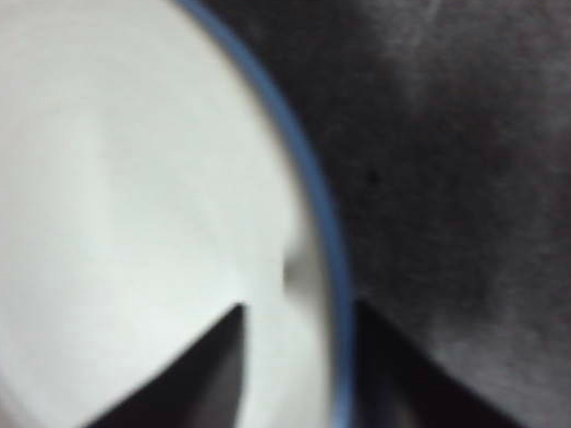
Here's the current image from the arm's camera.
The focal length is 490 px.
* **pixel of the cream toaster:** not visible
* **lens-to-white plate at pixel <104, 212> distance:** 18 cm
